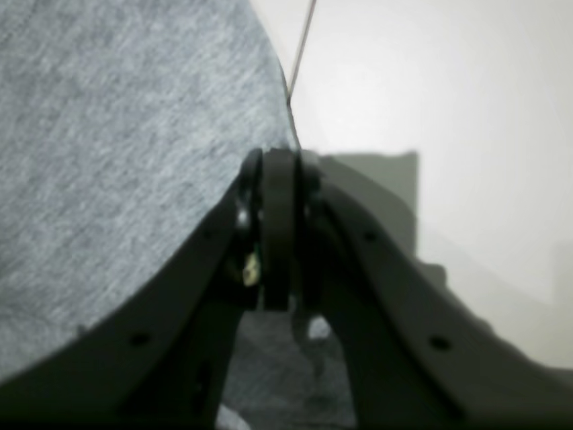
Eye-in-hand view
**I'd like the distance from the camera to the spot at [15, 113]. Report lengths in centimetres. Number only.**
13.4

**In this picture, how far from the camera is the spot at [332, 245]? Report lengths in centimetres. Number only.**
8.3

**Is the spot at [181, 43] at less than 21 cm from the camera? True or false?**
True

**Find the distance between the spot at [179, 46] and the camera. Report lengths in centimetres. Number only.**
12.1

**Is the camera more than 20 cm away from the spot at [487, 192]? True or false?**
False

